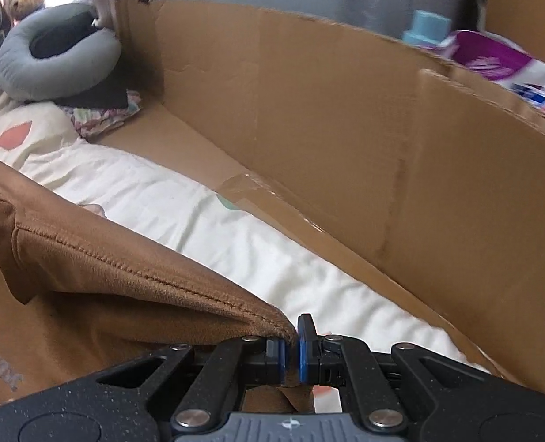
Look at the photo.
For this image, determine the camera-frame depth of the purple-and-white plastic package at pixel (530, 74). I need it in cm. ~18.4 cm.
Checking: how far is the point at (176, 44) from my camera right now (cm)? ~47.6 cm.
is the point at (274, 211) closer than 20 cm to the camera No.
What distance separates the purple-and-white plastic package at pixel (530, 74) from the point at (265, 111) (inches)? ~11.1 in.
